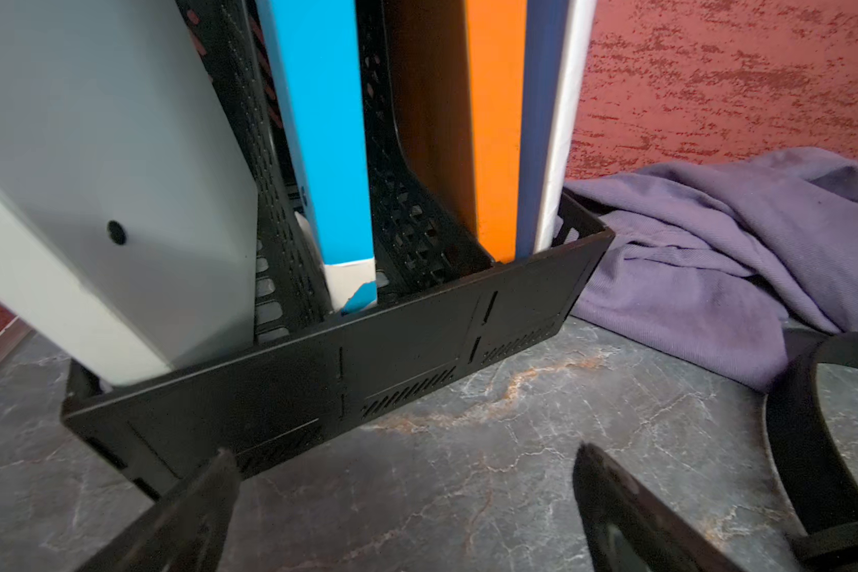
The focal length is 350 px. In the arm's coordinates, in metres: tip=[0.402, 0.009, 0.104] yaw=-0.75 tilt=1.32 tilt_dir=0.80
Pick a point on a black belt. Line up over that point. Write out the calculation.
Black belt: pixel (807, 457)
Where the gripper would land: (385, 551)
Offset right in the picture ≈ 0.229 m
Offset up in the picture ≈ 0.041 m
Picture right, in the arm's axes = (cos(yaw), sin(yaw)) = (cos(-0.75), sin(-0.75)) = (0.732, -0.682)
Picture up, in the arm's axes = (-sin(yaw), cos(yaw)) = (0.682, 0.732)
Move = offset right × picture right + offset up × picture up = 0.229 × (0.732, -0.682) + 0.041 × (0.682, 0.732) = (0.196, -0.126) m
New position = tip + move = (0.402, 0.009) + (0.196, -0.126) = (0.598, -0.117) m
Length of the move = √(0.196² + (-0.126)²) = 0.233 m
Already lined up (within 0.02 m)? 0.233 ≥ 0.02, so no
